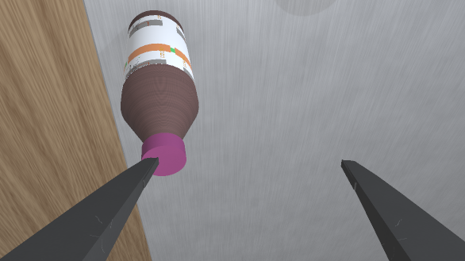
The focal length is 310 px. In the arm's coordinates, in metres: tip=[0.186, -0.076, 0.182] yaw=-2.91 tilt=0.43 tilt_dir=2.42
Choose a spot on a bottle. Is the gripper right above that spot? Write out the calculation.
Bottle: at (159, 89)
Where the gripper would land: (195, 2)
Offset right in the image ≈ -0.046 m
Offset up in the image ≈ -0.010 m
Image right, in the arm's axes = (cos(yaw), sin(yaw)) = (cos(-2.91), sin(-2.91)) = (-0.973, -0.230)
Image up, in the arm's axes = (-sin(yaw), cos(yaw)) = (0.230, -0.973)
Move = offset right · image right + offset up · image up = -0.046 · (-0.973, -0.230) + (-0.010) · (0.230, -0.973) = (0.042, 0.020) m
Target = tip + move = (0.186, -0.076) + (0.042, 0.020) = (0.228, -0.056) m
Length of the move = √(0.042² + 0.020²) = 0.047 m
Lined up (within 0.02 m)? 0.047 ≥ 0.02, so no
